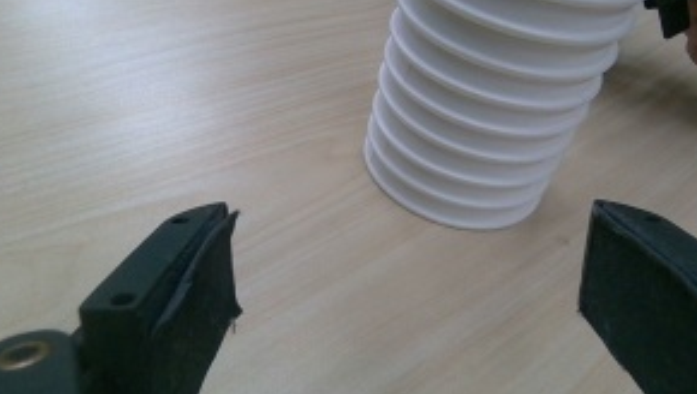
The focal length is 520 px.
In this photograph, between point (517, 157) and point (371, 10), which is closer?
point (517, 157)

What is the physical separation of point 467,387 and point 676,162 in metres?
0.210

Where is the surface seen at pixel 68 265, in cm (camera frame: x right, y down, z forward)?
(-9.8, 2.4, 18.4)

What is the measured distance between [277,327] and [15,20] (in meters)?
0.243

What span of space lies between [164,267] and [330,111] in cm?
20.8

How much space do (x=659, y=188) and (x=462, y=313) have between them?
0.501ft

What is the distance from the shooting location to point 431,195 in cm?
21.8

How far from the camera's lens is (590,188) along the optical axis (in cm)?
26.3

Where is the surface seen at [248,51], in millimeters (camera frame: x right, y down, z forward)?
(-58, -85, 307)

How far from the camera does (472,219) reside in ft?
0.730

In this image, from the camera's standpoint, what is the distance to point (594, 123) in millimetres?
311

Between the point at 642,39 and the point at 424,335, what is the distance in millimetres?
363

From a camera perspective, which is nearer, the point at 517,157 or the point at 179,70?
the point at 517,157

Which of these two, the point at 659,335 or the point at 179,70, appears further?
the point at 179,70

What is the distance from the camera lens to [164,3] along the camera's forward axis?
33.4cm

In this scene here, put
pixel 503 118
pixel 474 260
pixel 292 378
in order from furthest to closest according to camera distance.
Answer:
pixel 474 260 → pixel 503 118 → pixel 292 378

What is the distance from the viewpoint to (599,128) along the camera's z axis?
30.7 centimetres

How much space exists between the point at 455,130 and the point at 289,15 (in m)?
0.196

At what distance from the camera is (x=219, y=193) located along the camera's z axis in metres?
0.220

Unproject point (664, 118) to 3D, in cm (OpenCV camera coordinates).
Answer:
(20.2, -5.0, 32.8)

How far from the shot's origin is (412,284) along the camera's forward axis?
0.659ft

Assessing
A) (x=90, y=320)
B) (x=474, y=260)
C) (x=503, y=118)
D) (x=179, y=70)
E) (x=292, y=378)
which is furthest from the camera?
(x=179, y=70)

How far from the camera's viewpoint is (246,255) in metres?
0.198
